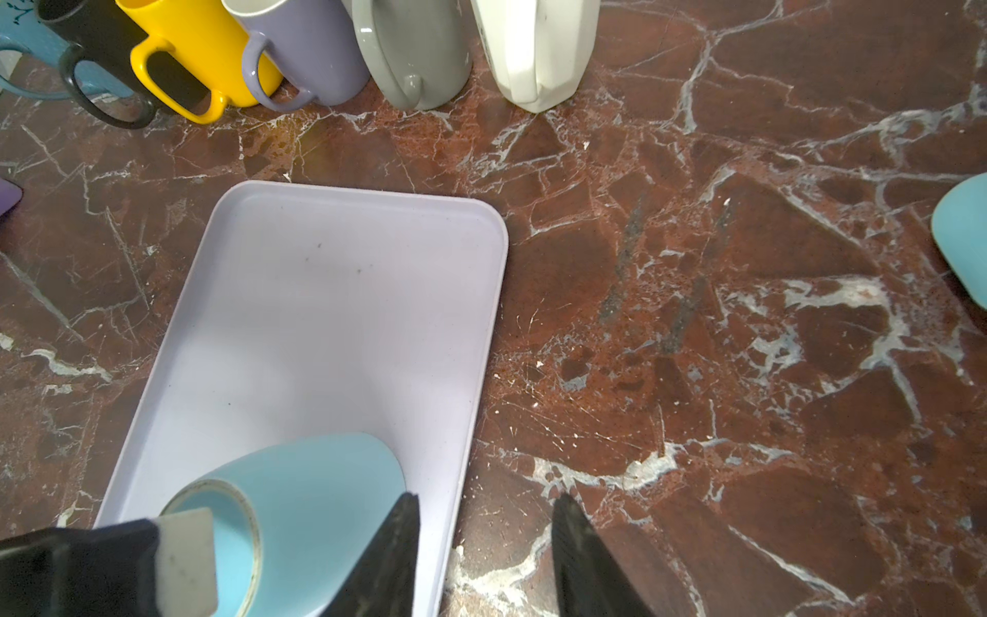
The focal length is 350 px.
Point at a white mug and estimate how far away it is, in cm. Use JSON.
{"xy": [529, 24], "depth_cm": 17.4}
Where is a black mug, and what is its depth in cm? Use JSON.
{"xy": [94, 24], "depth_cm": 29.0}
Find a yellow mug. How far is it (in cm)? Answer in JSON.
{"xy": [190, 29], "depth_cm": 27.2}
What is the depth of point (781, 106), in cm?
23.7
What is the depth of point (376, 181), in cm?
29.7
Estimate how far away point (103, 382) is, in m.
0.310
